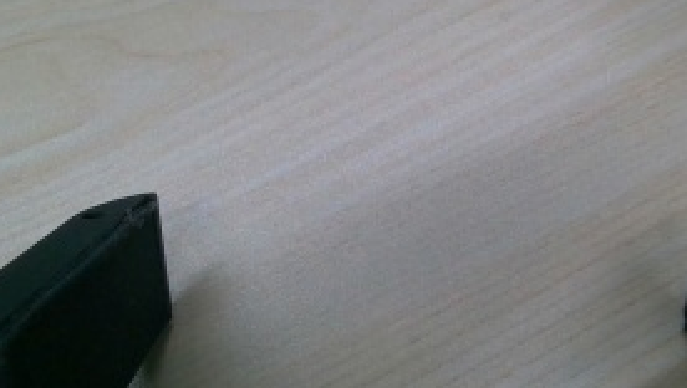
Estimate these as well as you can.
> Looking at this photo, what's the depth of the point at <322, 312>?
101mm
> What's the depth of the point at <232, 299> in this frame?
103mm
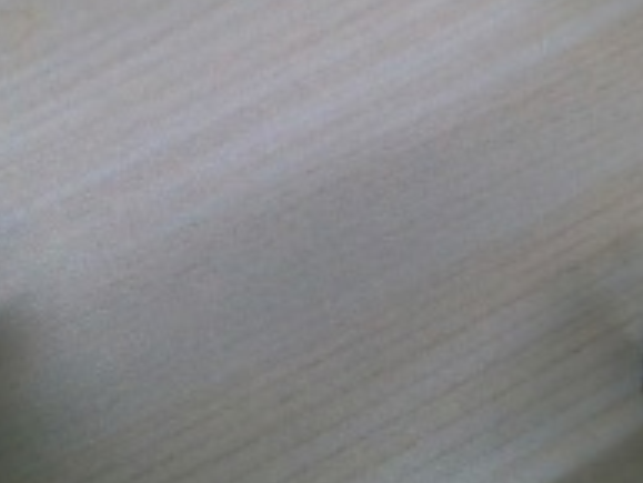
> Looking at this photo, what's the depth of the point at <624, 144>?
119mm
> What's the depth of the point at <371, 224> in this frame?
110mm
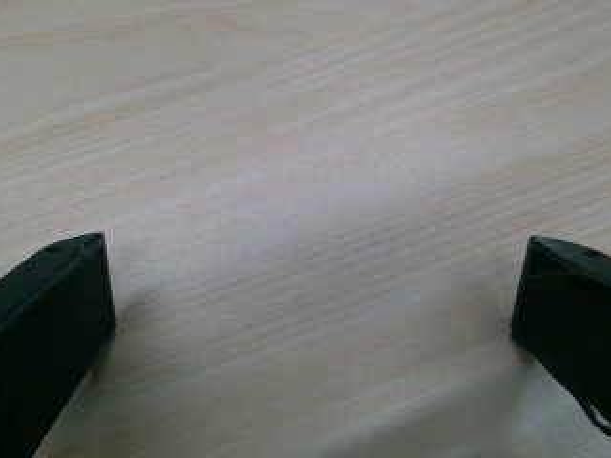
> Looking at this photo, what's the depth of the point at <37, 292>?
62mm
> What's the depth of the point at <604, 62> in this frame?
143mm
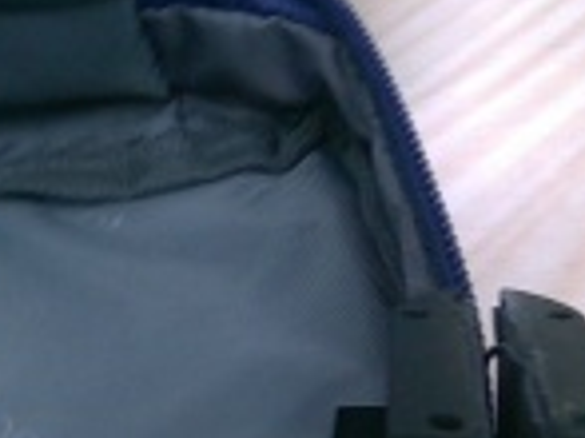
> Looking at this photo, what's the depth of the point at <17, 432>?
138mm
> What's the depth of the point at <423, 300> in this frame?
114mm
